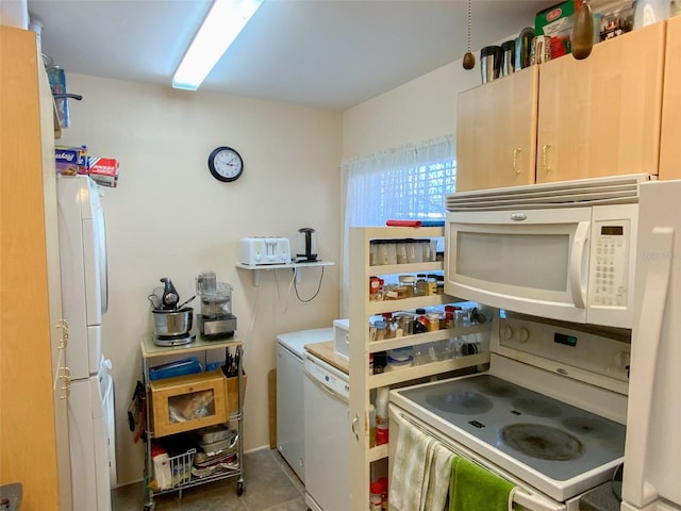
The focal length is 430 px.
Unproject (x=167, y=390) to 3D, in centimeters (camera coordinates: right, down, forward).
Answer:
(-100, 78, 247)

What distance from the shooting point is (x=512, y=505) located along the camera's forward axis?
1202 mm

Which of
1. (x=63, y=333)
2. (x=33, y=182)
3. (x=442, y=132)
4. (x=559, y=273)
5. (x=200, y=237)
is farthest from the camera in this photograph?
(x=200, y=237)

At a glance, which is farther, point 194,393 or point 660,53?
point 194,393

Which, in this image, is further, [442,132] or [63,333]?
[442,132]

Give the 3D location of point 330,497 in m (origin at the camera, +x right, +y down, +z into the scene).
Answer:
(-0.05, 1.28, 2.27)

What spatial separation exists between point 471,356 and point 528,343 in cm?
27

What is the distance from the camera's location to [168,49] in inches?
85.9

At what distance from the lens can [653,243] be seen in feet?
2.80

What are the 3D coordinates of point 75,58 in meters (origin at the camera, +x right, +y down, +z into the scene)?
(-1.42, -1.06, 2.29)

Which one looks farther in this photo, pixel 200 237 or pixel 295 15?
pixel 200 237

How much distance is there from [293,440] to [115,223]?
71.8 inches

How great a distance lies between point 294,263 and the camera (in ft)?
10.3

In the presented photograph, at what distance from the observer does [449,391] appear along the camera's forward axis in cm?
178

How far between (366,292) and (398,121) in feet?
5.16

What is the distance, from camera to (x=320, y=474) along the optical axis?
2359mm

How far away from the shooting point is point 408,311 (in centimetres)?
202

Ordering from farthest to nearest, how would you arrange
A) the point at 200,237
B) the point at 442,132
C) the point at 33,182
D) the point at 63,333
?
the point at 200,237, the point at 442,132, the point at 63,333, the point at 33,182

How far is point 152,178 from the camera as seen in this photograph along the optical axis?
9.14 feet

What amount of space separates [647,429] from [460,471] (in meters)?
0.62

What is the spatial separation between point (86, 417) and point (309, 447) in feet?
3.87

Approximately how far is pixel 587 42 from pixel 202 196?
2486 millimetres

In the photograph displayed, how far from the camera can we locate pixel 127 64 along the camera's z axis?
2383mm
